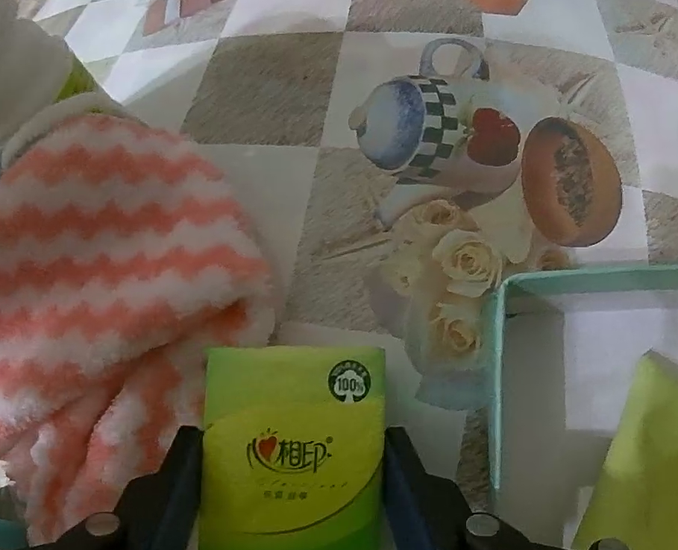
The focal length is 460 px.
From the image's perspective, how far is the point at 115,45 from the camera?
0.211 meters

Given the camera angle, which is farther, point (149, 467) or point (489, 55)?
point (489, 55)

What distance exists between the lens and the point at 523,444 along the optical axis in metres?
0.115

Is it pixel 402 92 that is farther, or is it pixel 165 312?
pixel 402 92

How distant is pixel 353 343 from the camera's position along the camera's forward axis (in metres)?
0.136

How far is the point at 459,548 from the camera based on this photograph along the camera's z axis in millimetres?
69

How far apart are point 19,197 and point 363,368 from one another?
0.103 metres

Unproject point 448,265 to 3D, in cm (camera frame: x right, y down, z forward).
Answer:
(3.4, -0.3, 14.0)

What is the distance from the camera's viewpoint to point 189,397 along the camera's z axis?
0.123 meters

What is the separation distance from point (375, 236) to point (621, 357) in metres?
0.087

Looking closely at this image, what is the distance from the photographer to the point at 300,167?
0.161 metres

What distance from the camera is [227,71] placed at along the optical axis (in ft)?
0.608

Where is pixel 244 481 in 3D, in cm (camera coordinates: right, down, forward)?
(-2.1, 4.8, 9.7)

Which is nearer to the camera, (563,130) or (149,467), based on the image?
(149,467)

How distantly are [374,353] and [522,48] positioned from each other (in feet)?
0.484

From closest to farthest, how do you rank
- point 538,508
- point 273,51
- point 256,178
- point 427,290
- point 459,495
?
1. point 459,495
2. point 538,508
3. point 427,290
4. point 256,178
5. point 273,51

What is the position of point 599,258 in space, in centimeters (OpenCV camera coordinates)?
(8.6, -0.7, 13.4)

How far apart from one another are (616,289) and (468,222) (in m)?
0.053

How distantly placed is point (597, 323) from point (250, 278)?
0.102 m

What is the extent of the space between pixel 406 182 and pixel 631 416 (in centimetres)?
10.2

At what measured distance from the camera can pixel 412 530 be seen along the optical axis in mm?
79

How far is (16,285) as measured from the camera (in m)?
0.108

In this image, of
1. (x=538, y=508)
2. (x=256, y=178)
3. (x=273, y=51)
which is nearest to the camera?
(x=538, y=508)
